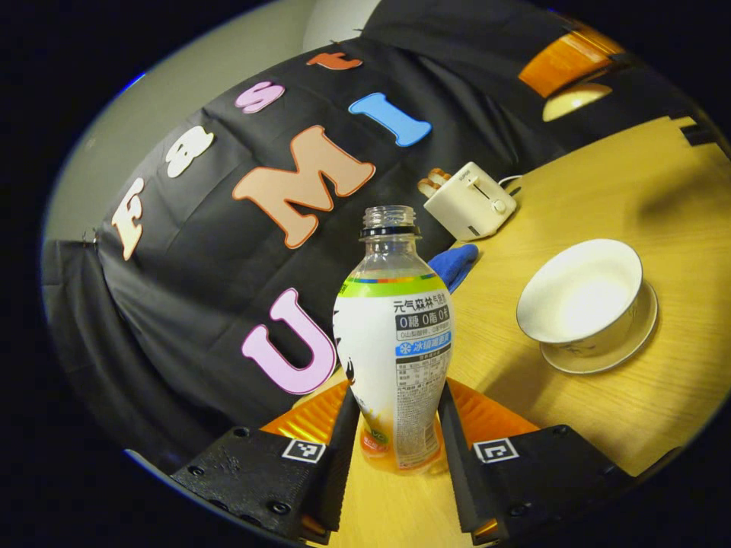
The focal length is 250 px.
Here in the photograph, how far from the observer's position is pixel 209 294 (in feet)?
2.105

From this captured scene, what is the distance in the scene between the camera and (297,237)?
64.6 cm

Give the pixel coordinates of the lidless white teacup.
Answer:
(583, 293)

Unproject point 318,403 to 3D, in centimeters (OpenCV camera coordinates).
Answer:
(-2.7, 7.5, 10.7)

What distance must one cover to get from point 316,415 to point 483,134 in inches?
33.36

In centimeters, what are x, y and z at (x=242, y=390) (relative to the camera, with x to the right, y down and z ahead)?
(-41.4, 41.7, 63.0)

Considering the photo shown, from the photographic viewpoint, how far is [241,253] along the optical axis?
649 millimetres

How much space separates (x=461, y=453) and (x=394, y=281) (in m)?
0.081

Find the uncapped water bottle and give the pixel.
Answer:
(393, 342)

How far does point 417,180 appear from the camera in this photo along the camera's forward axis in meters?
0.673

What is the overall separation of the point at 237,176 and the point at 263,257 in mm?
322

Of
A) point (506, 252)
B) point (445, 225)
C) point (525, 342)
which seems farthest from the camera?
point (445, 225)

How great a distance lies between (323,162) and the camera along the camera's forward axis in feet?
2.129

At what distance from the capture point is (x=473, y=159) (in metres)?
0.628

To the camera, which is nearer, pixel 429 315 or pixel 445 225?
pixel 429 315

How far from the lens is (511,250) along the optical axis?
337 mm

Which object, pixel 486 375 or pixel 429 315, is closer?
pixel 429 315

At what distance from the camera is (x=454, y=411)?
0.290 ft

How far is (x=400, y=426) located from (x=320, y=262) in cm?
59.4
